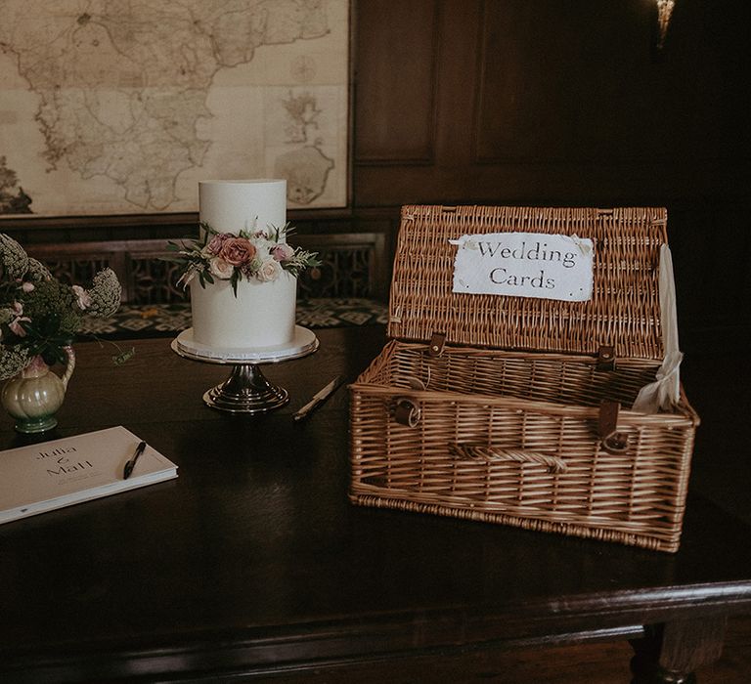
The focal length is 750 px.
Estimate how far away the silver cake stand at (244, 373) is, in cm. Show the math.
Opposite edges: (170, 347), (319, 344)
Physical size across the view ≈ 35.1 cm
Apparent size = sqrt((319 - 170)^2 + (347 - 344)^2) = 149 px
Distance = focal length * physical size / apparent size = 750 * 35.1 / 149 = 176.7 cm
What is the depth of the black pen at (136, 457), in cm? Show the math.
Opposite edges: (144, 440), (122, 479)
Physical size across the view ≈ 8.2 cm
Apparent size = sqrt((144 - 122)^2 + (479 - 440)^2) = 45 px
Distance = focal length * physical size / apparent size = 750 * 8.2 / 45 = 136.7 cm
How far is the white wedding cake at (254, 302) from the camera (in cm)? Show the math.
Opposite edges: (243, 179), (243, 349)
Physical size across the view ≈ 38.0 cm
Apparent size = 349 - 179 = 170 px
Distance = focal length * physical size / apparent size = 750 * 38.0 / 170 = 167.6 cm
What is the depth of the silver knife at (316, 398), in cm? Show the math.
Opposite edges: (294, 421), (343, 378)
Physical size across the view ≈ 15.7 cm
Apparent size = sqrt((343 - 294)^2 + (421 - 378)^2) = 65 px
Distance = focal length * physical size / apparent size = 750 * 15.7 / 65 = 181.2 cm
